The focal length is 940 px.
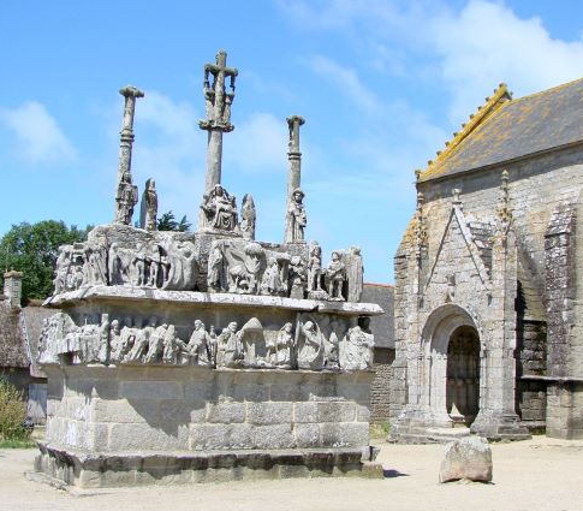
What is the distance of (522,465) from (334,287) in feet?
17.5

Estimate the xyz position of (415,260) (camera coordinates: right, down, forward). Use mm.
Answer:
(3010, 117, 22854)

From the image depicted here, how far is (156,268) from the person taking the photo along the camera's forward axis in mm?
10378

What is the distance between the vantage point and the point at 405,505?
934cm

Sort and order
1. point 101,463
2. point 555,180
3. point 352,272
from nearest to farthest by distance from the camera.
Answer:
point 101,463 → point 352,272 → point 555,180

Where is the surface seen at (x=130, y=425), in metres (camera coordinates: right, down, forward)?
(-1.70, 1.79, 10.02)

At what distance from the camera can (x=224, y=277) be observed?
1084cm

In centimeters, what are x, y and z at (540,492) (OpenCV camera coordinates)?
(288, 274, 1089)

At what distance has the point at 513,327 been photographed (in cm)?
2041

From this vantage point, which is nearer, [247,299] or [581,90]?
[247,299]

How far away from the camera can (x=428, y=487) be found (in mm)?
10963

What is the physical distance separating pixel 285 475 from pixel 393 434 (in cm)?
1099

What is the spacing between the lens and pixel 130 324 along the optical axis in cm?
1011

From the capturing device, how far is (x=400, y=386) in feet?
74.8

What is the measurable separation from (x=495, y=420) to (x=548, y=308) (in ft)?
10.1

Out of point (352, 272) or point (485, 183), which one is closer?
point (352, 272)

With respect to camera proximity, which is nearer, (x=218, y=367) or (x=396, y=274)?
(x=218, y=367)

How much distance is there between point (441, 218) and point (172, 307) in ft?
52.7

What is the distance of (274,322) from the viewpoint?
11082mm

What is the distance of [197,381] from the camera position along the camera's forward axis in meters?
10.5

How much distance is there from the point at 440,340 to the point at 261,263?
12.0m

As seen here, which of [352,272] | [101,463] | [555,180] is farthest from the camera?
[555,180]

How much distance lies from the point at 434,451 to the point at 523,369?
3.81 metres
